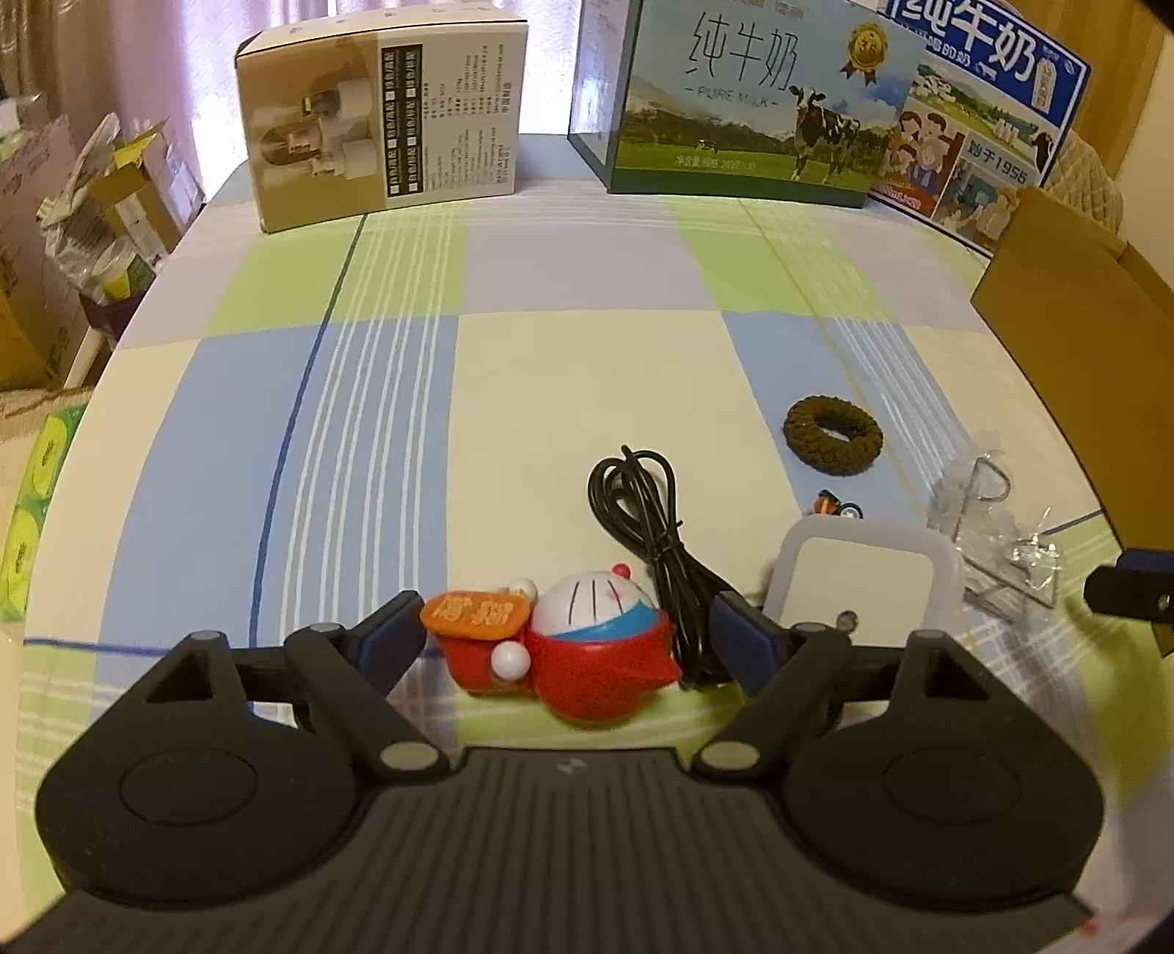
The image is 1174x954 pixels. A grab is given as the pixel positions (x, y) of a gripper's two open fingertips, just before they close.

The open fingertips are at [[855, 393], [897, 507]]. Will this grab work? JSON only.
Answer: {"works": false, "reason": "slips"}

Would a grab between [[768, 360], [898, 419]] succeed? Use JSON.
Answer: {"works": false, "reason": "misses"}

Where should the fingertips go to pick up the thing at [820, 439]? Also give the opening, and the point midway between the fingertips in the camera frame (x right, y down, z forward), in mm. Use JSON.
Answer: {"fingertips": [[814, 386], [850, 504]], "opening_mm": 73, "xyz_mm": [125, -12, 242]}

